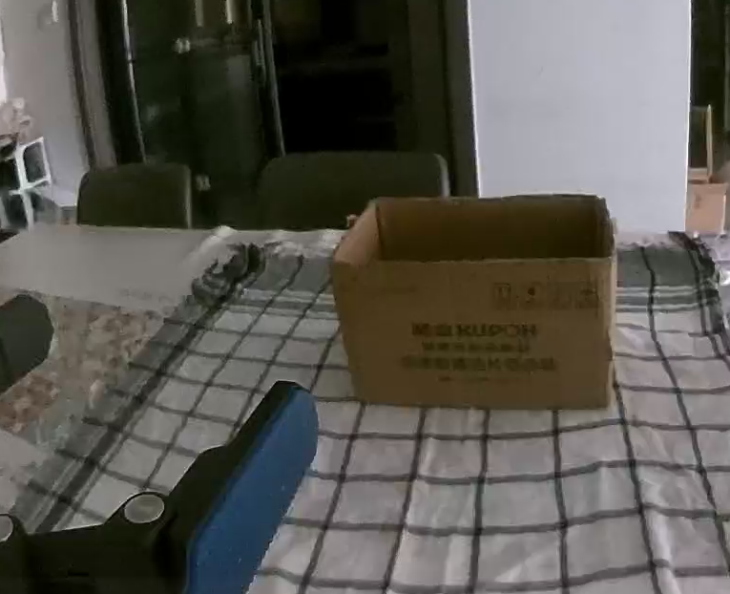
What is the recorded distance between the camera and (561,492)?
1.357 feet

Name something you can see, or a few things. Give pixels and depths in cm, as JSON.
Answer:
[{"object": "black-and-white checked cloth", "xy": [516, 555], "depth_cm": 37.3}, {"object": "open brown cardboard box", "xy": [475, 304], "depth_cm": 46.3}]

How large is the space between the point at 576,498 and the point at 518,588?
0.093 metres

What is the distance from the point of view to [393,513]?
0.431 m

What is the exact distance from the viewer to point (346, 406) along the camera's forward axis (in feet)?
1.841

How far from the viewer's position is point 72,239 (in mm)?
1183

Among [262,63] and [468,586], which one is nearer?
[468,586]

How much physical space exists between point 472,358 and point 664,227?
1.282 metres

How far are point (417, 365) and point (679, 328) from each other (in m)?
0.296

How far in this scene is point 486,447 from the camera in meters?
0.477

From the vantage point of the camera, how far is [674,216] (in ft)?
4.854

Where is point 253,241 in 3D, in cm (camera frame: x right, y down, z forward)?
(-19.3, -9.0, 99.5)

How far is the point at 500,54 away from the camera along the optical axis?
56.92 inches

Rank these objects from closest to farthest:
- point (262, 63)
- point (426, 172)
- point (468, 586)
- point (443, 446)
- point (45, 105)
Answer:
1. point (468, 586)
2. point (443, 446)
3. point (426, 172)
4. point (262, 63)
5. point (45, 105)

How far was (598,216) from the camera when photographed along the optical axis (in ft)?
1.712

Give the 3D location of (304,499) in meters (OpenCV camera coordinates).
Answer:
(-0.055, 0.162, 0.457)

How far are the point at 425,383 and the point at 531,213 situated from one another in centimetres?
19.7

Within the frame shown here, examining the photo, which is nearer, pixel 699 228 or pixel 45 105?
pixel 699 228
